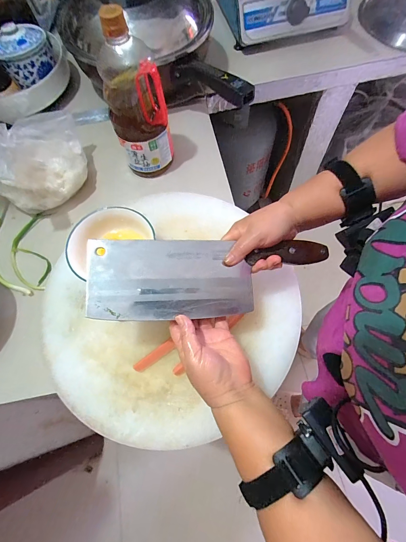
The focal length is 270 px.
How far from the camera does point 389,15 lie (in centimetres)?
77.1

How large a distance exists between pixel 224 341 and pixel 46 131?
0.502 meters

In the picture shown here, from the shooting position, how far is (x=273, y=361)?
391 millimetres

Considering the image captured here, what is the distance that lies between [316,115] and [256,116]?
199mm

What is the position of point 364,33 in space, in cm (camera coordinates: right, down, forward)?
(46.7, -68.6, 77.9)

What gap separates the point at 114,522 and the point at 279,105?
1.537 metres

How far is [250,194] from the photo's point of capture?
1217 mm

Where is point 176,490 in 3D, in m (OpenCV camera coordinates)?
(-0.102, 0.838, 1.028)

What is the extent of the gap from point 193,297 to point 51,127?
1.462 ft

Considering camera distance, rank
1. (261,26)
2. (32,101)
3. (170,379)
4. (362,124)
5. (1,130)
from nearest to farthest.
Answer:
(170,379) < (1,130) < (32,101) < (261,26) < (362,124)

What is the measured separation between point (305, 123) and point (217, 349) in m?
0.923

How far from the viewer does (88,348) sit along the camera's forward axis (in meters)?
0.408

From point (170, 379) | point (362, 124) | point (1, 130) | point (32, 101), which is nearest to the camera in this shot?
point (170, 379)

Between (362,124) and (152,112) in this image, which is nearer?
(152,112)

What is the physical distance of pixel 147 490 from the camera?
3.352 feet

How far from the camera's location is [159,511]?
3.281ft

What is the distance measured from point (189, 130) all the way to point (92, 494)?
124.8cm

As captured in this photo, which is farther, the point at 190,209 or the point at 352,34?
the point at 352,34

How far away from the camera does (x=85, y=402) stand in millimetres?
378

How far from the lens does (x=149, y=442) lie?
363mm

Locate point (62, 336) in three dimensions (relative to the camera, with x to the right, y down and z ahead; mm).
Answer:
(-217, 101, 417)

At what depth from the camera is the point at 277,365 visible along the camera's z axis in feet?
1.272
